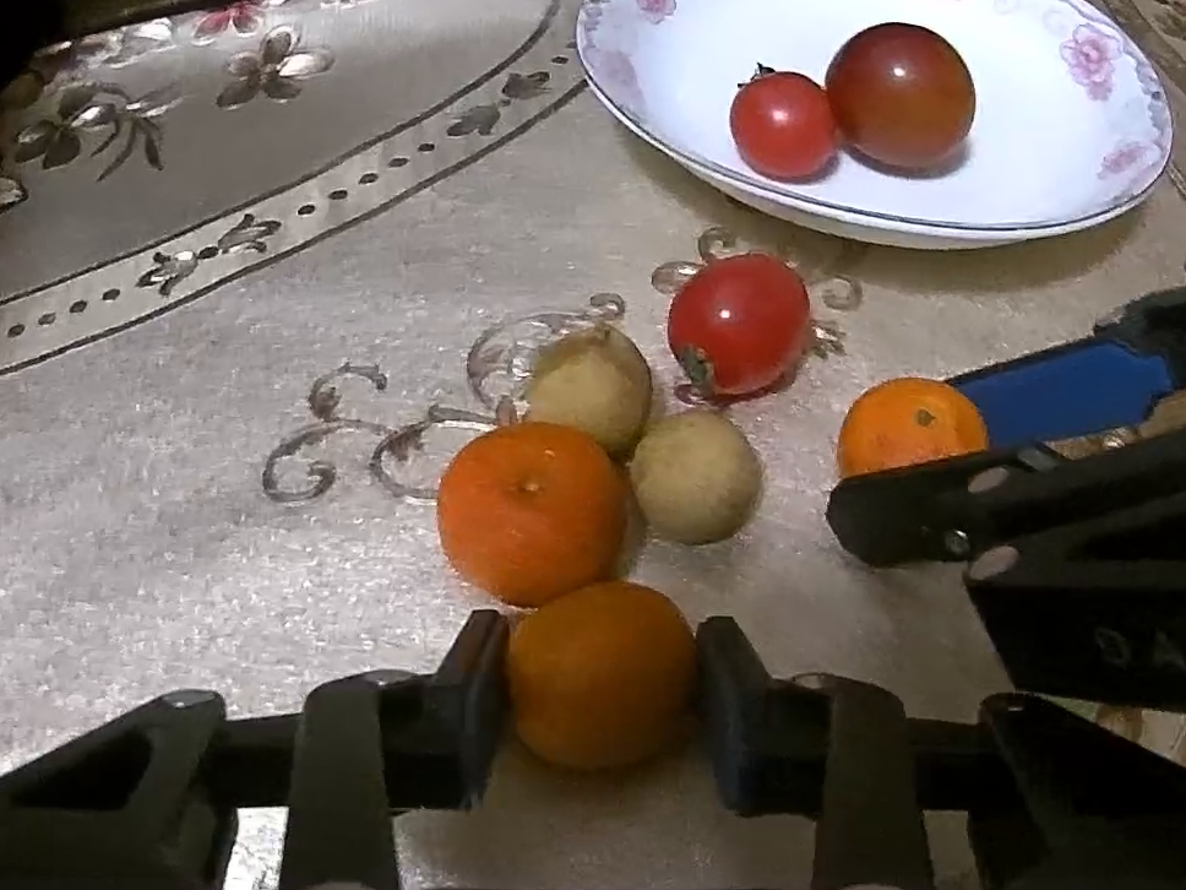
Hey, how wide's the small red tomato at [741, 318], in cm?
3.2cm.

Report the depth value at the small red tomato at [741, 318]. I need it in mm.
189mm.

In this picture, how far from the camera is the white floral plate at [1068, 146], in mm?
242mm.

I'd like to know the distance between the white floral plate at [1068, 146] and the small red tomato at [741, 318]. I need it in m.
0.139m.

